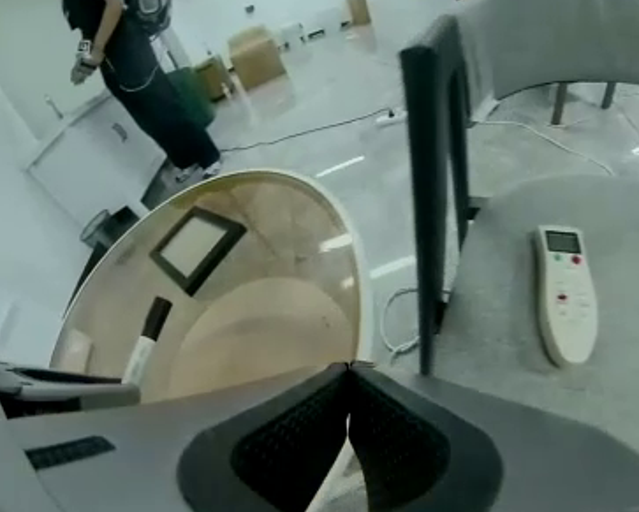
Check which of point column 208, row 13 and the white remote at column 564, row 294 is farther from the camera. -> point column 208, row 13
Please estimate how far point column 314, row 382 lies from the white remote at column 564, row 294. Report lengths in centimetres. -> 19
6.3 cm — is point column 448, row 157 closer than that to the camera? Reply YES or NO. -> NO
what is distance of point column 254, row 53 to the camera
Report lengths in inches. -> 105
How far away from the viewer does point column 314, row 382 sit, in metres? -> 0.09
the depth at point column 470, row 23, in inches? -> 6
